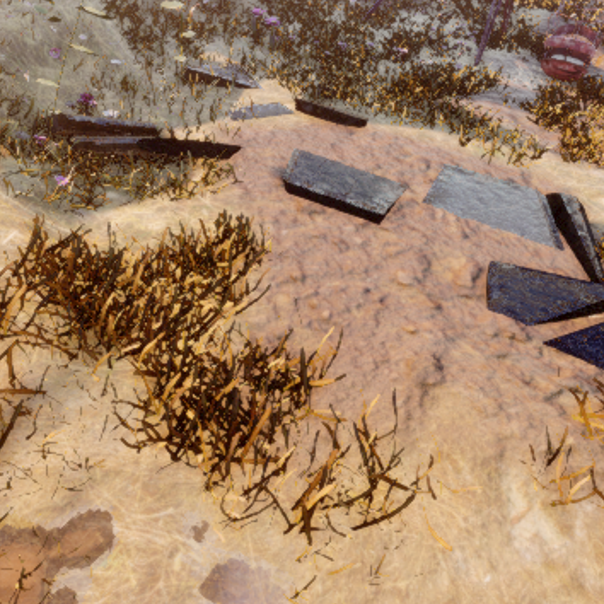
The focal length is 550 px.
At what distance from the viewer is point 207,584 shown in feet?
10.3

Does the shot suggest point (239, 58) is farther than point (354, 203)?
Yes

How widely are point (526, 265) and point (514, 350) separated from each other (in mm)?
1429

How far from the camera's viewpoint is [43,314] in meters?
4.56

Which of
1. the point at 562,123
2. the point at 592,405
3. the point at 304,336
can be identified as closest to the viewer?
the point at 592,405

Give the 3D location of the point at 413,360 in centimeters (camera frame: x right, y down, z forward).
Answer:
(92, 44, 452)

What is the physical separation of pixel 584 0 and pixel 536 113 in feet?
40.5

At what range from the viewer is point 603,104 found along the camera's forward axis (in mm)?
9914

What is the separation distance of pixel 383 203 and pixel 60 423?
163 inches

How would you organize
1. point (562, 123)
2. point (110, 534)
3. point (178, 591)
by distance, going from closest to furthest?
point (178, 591) < point (110, 534) < point (562, 123)

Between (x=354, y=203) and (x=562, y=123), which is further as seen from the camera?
(x=562, y=123)

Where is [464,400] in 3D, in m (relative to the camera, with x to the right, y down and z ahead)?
(1.20, 0.68, 4.09)

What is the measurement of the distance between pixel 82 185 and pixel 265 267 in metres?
2.48

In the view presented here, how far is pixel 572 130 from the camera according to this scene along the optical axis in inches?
324

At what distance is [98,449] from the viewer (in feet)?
12.0

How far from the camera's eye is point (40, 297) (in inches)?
185

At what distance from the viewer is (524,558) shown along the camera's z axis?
130 inches

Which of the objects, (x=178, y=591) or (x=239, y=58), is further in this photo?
(x=239, y=58)

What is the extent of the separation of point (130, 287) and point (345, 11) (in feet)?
39.1

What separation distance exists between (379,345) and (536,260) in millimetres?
2423

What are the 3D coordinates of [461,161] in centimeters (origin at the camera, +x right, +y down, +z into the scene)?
(235, -208, 764)

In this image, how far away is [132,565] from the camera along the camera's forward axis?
3.14 meters

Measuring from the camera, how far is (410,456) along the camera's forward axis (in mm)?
3793
